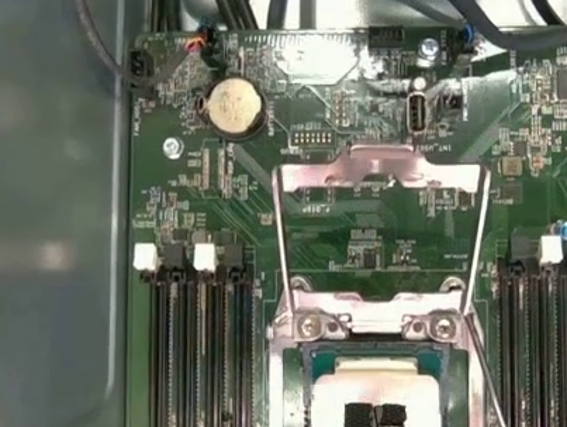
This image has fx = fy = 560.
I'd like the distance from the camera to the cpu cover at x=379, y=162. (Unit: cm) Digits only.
19.8

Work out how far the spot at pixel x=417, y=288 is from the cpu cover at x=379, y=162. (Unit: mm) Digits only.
47

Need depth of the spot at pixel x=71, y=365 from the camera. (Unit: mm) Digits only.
178

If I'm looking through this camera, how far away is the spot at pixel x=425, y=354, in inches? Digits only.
7.4

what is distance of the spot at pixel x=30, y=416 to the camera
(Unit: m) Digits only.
0.156

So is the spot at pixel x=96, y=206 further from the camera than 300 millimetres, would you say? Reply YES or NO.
NO

